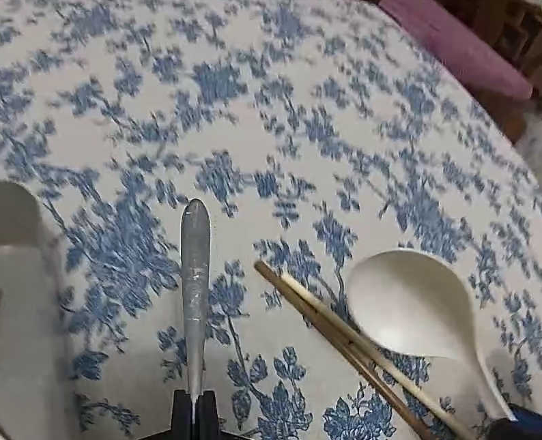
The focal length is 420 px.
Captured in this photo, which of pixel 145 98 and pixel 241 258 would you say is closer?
pixel 241 258

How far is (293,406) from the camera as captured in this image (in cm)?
20.0

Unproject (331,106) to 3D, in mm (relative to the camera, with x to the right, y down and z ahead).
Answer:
(58, -106, 382)

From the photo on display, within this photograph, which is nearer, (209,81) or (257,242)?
(257,242)

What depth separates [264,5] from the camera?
0.513m

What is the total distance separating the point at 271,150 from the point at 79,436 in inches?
9.27

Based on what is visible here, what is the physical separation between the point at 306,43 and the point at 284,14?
0.079 metres

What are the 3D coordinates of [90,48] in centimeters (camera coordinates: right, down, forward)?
(-16.4, -17.5, 35.8)

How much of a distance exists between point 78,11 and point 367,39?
0.363 metres

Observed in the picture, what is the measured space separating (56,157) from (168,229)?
0.325 ft

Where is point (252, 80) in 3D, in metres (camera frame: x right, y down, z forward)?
(-0.013, -0.130, 0.376)

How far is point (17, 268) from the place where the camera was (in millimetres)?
200

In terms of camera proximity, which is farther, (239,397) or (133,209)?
(133,209)

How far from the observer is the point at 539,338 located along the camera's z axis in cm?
28.6

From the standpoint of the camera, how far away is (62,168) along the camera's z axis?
0.255m

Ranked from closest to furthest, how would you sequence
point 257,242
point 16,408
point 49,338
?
point 16,408 → point 49,338 → point 257,242

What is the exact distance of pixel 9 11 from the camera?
39.1cm

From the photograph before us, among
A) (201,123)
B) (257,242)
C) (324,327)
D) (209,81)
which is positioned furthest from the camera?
(209,81)

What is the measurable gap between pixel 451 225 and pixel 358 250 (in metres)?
0.106

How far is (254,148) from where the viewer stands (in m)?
0.313

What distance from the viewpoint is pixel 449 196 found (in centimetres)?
35.3

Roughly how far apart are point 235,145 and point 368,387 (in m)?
0.191

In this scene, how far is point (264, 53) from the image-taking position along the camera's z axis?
1.369 ft
